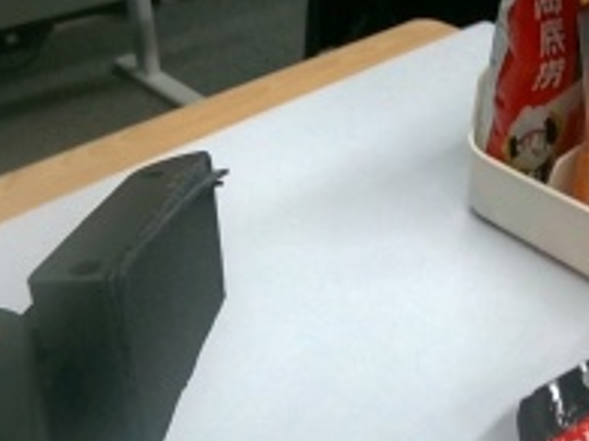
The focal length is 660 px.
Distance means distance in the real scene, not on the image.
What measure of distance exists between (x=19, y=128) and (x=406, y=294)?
167.8 centimetres

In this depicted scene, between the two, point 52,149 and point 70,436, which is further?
point 52,149

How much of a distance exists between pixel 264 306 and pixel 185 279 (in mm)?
257

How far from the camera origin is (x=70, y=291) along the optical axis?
0.246ft

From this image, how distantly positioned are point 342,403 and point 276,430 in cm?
3.3

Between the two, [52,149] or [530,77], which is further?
[52,149]

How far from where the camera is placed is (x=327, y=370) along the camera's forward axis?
315 mm

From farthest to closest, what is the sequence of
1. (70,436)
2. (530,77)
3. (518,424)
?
(530,77) > (518,424) > (70,436)

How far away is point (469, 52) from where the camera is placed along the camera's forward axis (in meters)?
0.62

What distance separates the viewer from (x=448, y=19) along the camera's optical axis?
4.849ft

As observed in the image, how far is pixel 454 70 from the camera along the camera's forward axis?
1.924 ft

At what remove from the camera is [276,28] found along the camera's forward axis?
7.704 ft

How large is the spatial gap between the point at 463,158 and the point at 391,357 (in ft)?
0.65

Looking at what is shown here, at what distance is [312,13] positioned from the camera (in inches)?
61.50

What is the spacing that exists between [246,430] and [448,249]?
164 mm

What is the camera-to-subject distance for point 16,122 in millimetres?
1840

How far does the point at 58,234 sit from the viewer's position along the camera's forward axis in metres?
0.40

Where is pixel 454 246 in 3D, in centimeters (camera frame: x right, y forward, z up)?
(9.7, 38.6, -1.5)

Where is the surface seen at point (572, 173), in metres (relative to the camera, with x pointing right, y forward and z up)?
(0.157, 0.353, 0.027)

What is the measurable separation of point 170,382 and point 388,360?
0.24 m

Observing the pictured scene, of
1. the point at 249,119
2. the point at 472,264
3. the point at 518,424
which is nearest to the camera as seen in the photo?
the point at 518,424

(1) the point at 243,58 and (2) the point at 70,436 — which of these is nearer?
(2) the point at 70,436

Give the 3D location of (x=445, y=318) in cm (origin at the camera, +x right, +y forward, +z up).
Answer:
(8.1, 34.0, -5.2)
